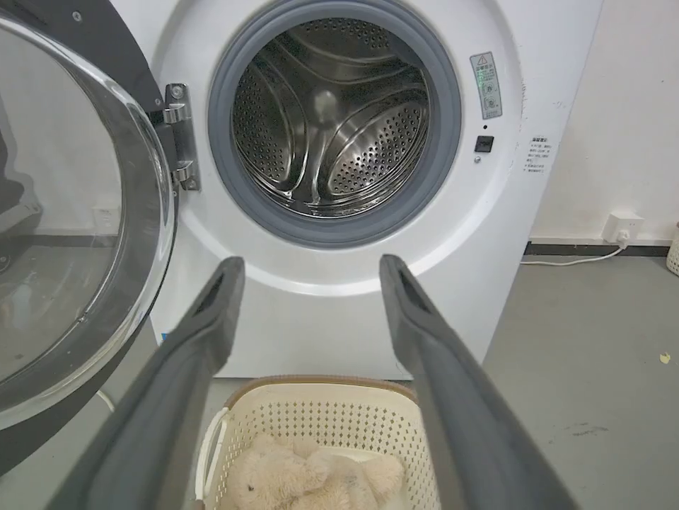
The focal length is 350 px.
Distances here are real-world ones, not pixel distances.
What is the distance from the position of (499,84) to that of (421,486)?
529mm

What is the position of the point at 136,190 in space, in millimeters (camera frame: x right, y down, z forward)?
(-193, -61, 314)

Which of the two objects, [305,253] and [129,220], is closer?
[129,220]

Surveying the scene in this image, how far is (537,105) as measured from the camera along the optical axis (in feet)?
1.404

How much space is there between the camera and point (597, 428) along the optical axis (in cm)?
63.9

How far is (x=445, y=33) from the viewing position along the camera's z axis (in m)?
0.400

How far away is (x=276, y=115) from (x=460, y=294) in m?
0.526

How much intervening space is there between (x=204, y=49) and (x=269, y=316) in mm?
394

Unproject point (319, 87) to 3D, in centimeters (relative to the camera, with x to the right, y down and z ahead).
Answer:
(-4.5, -36.4, 73.8)

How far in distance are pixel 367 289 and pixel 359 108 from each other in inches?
17.09

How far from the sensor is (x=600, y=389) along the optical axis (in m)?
0.714

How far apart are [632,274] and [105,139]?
1.389 m

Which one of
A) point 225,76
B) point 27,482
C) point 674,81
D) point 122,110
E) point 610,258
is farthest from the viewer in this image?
point 610,258

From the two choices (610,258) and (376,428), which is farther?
(610,258)

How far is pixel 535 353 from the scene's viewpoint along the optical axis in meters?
0.799

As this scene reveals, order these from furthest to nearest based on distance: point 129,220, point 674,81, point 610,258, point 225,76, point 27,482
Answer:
point 610,258 > point 674,81 > point 27,482 > point 225,76 > point 129,220

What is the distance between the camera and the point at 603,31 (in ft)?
2.761

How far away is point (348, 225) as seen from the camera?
53.6 centimetres

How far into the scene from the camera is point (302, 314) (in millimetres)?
575

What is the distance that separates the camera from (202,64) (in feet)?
1.323

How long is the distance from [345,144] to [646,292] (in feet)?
3.177

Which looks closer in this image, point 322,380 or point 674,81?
point 322,380

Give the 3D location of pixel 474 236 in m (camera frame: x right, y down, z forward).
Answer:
(0.198, -0.026, 0.517)
